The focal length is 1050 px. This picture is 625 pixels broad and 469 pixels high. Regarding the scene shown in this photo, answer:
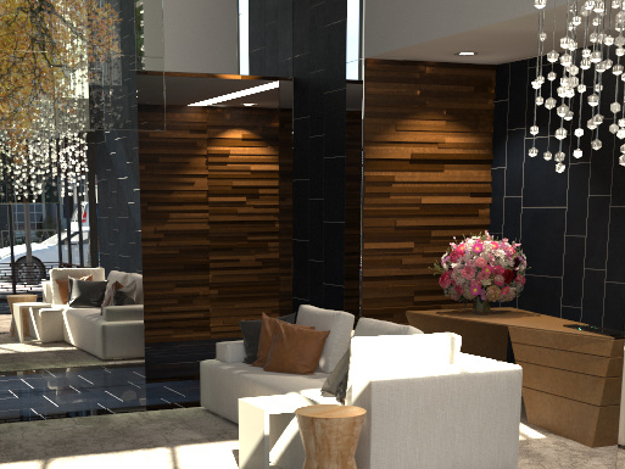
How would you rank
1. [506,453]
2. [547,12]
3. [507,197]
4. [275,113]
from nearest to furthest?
1. [506,453]
2. [547,12]
3. [507,197]
4. [275,113]

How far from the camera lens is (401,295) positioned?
30.6 ft

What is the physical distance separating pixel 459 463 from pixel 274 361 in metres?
1.99

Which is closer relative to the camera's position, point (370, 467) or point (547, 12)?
point (370, 467)

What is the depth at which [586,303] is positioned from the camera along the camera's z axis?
8.53m

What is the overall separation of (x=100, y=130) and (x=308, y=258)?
223 centimetres

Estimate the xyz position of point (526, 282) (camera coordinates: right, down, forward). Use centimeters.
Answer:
(183, 42, 921)

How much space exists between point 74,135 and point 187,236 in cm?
372

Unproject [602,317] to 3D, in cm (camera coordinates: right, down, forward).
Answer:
(226, 66, 836)

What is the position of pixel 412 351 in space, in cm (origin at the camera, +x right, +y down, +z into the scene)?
(59, 69, 620)

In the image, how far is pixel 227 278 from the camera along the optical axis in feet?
43.3

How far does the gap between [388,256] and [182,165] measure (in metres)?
4.41

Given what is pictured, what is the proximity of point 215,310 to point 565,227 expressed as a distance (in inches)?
218

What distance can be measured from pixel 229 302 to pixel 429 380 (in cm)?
745

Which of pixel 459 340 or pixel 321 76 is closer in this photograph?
pixel 459 340

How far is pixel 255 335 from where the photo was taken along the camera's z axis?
808cm

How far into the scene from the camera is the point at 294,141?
33.9 feet

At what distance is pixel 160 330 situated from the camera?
12836mm

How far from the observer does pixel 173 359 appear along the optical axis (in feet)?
37.1

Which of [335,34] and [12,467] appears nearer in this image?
[12,467]

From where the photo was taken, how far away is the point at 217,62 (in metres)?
10.0

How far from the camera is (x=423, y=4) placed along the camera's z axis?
8315mm

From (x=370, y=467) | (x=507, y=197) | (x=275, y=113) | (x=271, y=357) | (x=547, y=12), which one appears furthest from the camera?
(x=275, y=113)
